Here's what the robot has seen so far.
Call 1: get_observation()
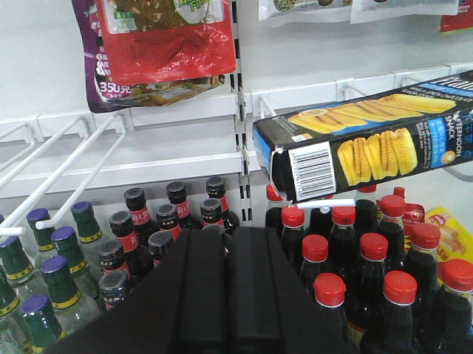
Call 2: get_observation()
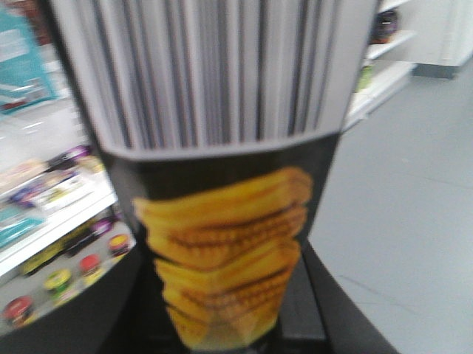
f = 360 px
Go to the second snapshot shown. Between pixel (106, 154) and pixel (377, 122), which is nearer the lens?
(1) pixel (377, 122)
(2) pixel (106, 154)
(2)
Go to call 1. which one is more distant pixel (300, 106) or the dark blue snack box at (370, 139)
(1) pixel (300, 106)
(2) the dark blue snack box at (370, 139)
(1)
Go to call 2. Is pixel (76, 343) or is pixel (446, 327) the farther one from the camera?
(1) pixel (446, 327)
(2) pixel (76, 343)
(1)
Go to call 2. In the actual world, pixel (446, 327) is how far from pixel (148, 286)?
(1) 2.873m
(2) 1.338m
(2)
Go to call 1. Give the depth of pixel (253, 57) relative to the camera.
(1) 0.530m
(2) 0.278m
(1)
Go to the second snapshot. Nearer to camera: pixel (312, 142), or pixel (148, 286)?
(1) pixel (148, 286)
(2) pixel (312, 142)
(2)
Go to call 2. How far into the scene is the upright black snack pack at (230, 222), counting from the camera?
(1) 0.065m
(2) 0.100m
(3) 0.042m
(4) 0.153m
(1)
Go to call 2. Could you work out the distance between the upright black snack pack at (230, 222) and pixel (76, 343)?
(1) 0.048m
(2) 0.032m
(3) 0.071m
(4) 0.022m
(2)
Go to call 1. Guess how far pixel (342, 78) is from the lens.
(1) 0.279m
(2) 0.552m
(2)
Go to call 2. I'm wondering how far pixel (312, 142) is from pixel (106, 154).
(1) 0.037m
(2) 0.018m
(1)
